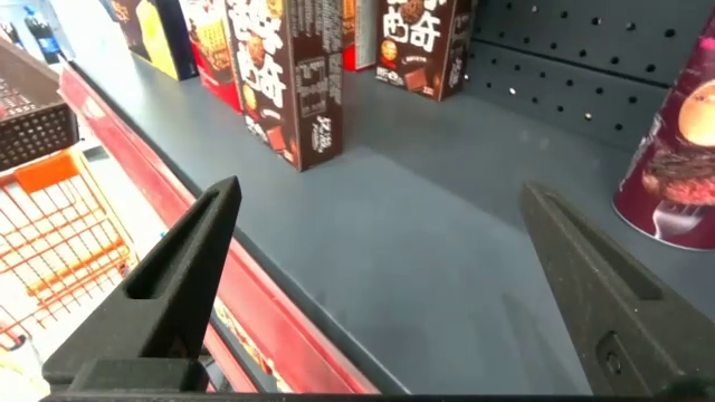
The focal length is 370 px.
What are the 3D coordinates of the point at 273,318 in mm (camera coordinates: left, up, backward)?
(45, -66, -202)

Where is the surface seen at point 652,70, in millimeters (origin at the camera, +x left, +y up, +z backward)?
(-231, 100, -283)

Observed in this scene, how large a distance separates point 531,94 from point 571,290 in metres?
0.305

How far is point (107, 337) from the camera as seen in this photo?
6.9cm

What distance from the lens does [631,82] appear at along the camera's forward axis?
295 millimetres

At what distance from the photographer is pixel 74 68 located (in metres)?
0.461

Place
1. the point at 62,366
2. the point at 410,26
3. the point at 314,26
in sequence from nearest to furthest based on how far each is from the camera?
1. the point at 62,366
2. the point at 314,26
3. the point at 410,26

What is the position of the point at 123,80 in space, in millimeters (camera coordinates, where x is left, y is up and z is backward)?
(264, 136, -420)

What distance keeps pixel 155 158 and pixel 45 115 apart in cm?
33.4

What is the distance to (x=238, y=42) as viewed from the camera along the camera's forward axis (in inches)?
10.55

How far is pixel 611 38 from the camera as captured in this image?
290 mm

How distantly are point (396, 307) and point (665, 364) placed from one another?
0.457 feet

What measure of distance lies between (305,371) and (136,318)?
133 millimetres

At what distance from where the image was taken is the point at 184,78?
0.421 meters

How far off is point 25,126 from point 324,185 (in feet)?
1.560

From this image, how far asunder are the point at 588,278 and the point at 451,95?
0.328 meters

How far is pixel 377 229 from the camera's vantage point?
0.242 metres

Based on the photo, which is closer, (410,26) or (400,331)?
(400,331)

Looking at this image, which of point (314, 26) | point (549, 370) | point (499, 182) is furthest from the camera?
point (499, 182)

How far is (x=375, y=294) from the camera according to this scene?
0.205m

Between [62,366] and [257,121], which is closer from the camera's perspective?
[62,366]

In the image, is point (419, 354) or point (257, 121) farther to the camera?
point (257, 121)

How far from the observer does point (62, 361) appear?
0.065m
